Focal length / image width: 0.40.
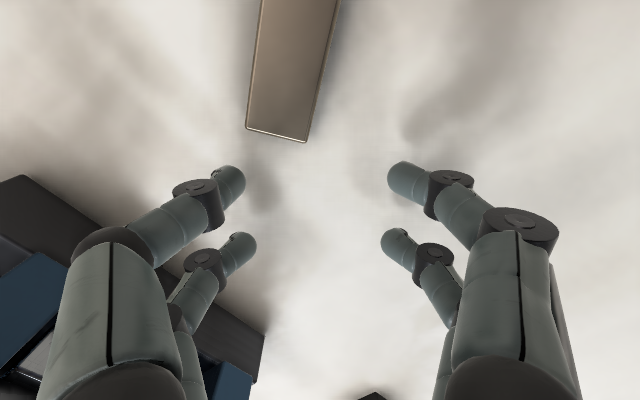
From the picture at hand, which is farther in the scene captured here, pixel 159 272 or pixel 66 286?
pixel 159 272

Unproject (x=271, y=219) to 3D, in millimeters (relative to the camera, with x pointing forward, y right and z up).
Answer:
(161, -29, -12)

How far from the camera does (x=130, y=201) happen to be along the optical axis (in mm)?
154

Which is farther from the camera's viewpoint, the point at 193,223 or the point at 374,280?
the point at 374,280

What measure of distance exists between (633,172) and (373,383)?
23.8 centimetres

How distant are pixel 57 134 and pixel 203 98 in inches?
3.07

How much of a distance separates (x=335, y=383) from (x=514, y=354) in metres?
0.245

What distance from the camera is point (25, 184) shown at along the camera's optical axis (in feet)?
0.464

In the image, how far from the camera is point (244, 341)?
191 millimetres

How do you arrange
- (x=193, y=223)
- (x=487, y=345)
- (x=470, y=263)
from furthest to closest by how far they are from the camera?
(x=193, y=223) > (x=470, y=263) > (x=487, y=345)

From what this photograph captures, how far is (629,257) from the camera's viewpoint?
0.587 ft

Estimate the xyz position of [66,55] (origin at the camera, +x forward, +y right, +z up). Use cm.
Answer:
(12.0, -11.2, 6.4)

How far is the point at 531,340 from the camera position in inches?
1.74

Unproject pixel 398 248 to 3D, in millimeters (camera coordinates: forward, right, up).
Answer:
(131, 38, -24)

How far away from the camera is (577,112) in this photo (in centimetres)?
13.5

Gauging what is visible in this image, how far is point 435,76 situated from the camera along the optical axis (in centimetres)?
12.6

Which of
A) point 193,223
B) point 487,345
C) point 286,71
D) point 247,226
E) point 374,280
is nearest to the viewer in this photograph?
point 487,345

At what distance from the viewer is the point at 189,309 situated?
101mm

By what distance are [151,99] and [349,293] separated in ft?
0.537

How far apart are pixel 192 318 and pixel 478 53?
6.42 inches

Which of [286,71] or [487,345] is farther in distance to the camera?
[286,71]

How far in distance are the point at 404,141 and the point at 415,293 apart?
0.112 m

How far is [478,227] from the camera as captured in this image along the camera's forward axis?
81mm
